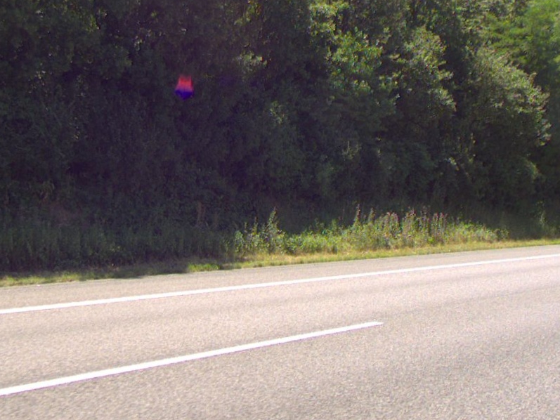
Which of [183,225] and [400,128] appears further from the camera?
[400,128]

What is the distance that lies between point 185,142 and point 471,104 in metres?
19.6

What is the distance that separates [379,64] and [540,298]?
2332 cm

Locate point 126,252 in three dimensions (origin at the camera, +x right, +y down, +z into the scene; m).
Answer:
(-3.79, 1.01, 16.89)

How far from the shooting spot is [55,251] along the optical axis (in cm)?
1584

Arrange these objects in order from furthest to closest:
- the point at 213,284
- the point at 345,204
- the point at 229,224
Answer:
the point at 345,204 → the point at 229,224 → the point at 213,284

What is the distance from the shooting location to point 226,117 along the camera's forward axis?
2567 centimetres

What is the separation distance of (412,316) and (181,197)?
13.2 m

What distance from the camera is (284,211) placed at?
83.0 feet

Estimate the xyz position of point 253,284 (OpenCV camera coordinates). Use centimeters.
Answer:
(-53, 134, 1310)

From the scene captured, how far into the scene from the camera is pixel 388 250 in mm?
24056

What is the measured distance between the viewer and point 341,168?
2823 cm

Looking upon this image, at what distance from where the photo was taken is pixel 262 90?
2667cm

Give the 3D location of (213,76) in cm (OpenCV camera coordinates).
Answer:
(-224, -429, 2321)

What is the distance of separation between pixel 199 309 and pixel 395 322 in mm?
2632

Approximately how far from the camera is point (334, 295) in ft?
38.8

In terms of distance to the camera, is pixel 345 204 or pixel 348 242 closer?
pixel 348 242

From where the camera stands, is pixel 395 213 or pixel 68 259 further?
pixel 395 213

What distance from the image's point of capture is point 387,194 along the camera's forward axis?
105 feet

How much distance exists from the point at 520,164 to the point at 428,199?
8749 millimetres

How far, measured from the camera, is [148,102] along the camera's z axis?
2027 cm

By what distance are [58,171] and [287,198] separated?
9.87 metres

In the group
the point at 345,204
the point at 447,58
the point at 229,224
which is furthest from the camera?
the point at 447,58
